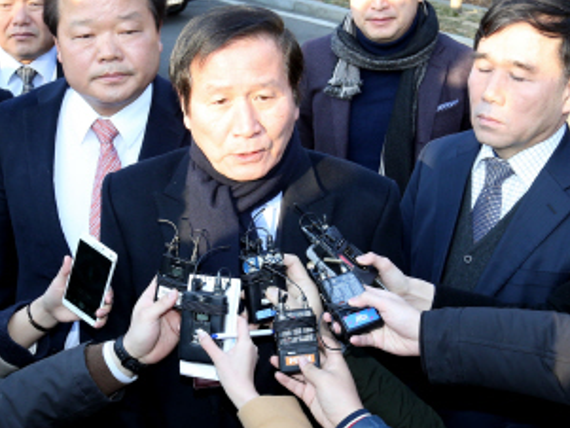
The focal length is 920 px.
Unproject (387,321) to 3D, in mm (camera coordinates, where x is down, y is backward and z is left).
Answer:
(260, -2244, -247)

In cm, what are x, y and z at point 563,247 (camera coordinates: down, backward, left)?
(9, -262, -78)

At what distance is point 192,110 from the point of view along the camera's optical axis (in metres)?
2.37

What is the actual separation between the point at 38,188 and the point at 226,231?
795 mm

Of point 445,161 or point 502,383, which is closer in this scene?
point 502,383

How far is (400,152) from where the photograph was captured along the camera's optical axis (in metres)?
3.57

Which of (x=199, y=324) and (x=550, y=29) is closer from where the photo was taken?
(x=199, y=324)

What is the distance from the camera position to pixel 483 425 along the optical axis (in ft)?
8.85

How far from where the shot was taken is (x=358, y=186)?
8.15 ft

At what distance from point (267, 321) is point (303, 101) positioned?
1.72 meters

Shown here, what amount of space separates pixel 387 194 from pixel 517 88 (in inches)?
20.5

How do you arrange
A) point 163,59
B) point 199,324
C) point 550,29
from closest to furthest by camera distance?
point 199,324
point 550,29
point 163,59

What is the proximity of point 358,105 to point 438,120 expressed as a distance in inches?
12.7

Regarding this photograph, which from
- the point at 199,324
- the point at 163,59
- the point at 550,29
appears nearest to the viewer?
the point at 199,324

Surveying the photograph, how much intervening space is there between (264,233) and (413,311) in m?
0.42

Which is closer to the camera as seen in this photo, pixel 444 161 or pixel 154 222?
pixel 154 222

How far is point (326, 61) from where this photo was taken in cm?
373

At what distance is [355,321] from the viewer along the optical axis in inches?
82.5

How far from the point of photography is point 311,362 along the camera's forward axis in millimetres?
2044

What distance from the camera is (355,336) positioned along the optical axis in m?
2.15

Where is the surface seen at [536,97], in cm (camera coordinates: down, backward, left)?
(-33, -268, -71)

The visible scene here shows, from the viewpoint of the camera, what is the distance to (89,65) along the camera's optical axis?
285cm

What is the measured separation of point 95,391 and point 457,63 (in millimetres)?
2135
